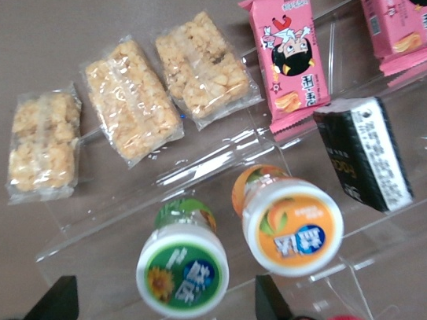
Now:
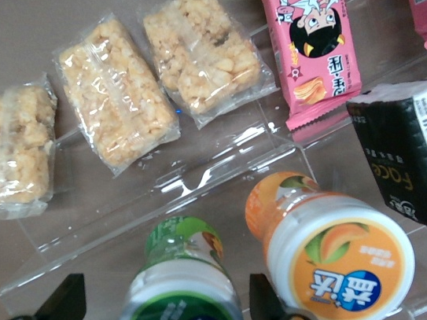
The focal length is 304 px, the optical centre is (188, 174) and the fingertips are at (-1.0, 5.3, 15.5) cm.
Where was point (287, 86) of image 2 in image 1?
[270, 97]
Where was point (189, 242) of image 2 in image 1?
[189, 215]
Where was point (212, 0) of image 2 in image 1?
[212, 27]
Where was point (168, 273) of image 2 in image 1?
[174, 230]
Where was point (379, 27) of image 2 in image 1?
[347, 51]
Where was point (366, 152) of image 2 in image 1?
[327, 150]
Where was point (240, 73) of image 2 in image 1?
[232, 86]
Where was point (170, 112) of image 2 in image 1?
[176, 116]
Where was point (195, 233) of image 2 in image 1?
[194, 210]
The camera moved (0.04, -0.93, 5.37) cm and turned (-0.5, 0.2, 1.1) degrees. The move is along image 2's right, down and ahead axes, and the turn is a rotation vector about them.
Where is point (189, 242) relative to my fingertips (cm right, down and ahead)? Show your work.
Match in image 1: (189, 215)
Lens distortion: small
Without the rotation = (189, 215) rotated by (0.5, -0.2, -1.1) degrees = (189, 212)
Parallax in y = 212 - 242 = -30 px
Pixels from centre = 212 - 174 = 38 px
Depth = (focal length * move down - pixels from centre * move ahead) / parallax = (304 * (-0.93) - 38 * 5.37) / (-30) = (-282.72 - 204.06) / (-30) = -486.78 / (-30) = 16.2 cm
Right of the camera = (x - centre x) * depth / focal length = (189 - 188) * 16.2 / 304 = 0.1 cm
Down from the camera = (y - centre y) * depth / focal length = (242 - 174) * 16.2 / 304 = 3.6 cm
From the fingertips = (right, down, depth) - fingertips = (0.1, 3.6, 16.2) - (-1.0, 5.3, 15.5) = (1.1, -1.7, 0.7) cm
Between the fingers? maybe
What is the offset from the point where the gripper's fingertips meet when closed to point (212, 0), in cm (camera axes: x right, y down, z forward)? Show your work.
Match in image 1: (212, 27)
Lens distortion: small
Without the rotation = (212, 27) rotated by (0.5, -0.2, -1.1) degrees = (208, 23)
Parallax in y = 23 - 0 = 23 px
Pixels from centre = 23 - 174 = -151 px
Depth = (focal length * move down - pixels from centre * move ahead) / parallax = (304 * (-0.93) - (-151) * 5.37) / 23 = (-282.72 - (-810.87)) / 23 = 528.15 / 23 = 23.0 cm
Right of the camera: about 1.9 cm
Down from the camera: about -13.3 cm
From the fingertips = (right, down, depth) - fingertips = (1.9, -13.3, 23.0) - (-1.0, 5.3, 15.5) = (2.9, -18.6, 7.5) cm
Between the fingers? no
